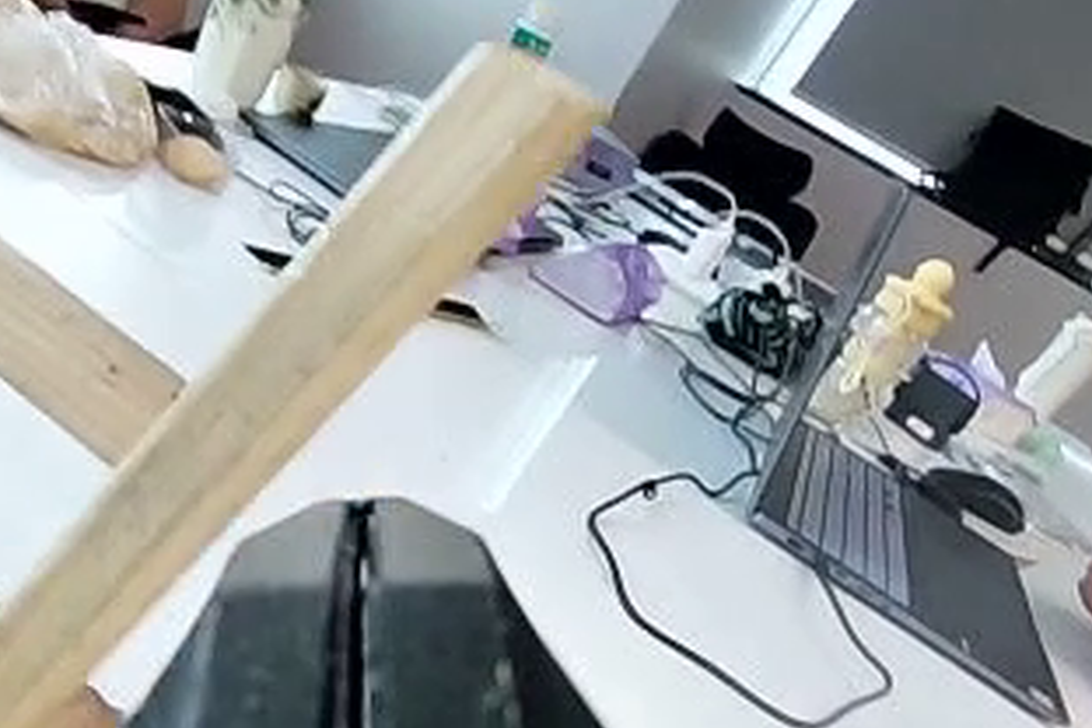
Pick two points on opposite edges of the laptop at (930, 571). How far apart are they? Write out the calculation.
Physical size ~ 21.0 cm
Opposite edges: (769, 466), (1041, 644)
Size in pixels = sqrt((1041 - 769)**2 + (644 - 466)**2) = 325 px
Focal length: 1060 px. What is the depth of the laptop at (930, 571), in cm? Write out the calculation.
Distance from the camera = focal length * physical size / size in pixels = 1060 * 21.0 / 325 = 68.5 cm
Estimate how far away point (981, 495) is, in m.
0.89
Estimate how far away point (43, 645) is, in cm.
21.7
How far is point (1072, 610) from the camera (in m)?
0.82
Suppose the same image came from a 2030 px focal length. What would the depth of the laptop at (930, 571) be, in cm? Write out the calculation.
Distance from the camera = focal length * physical size / size in pixels = 2030 * 21.0 / 325 = 131.2 cm
